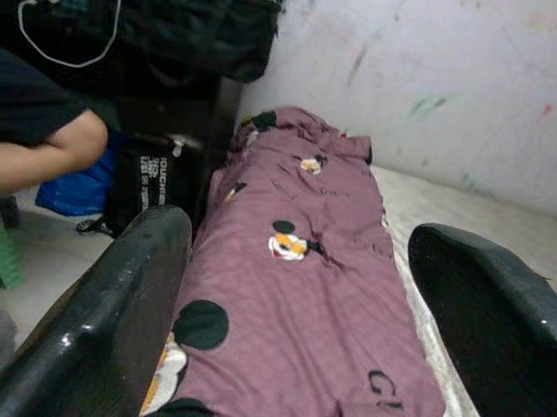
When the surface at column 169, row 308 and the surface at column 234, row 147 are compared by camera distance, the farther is the surface at column 234, row 147.
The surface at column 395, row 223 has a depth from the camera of 1.050 meters.
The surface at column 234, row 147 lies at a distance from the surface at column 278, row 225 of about 0.655 meters.
